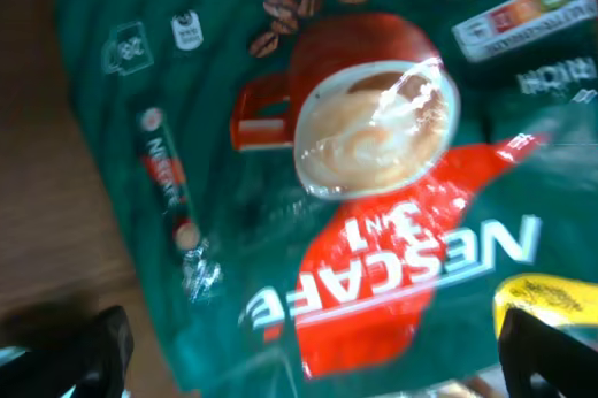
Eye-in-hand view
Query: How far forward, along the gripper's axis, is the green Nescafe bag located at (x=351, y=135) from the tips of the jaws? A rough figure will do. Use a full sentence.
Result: Moving straight along its axis, the tool tip reaches the level of the green Nescafe bag located at (x=351, y=135) after 2 in.
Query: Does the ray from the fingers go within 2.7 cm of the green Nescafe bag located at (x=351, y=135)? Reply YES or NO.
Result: NO
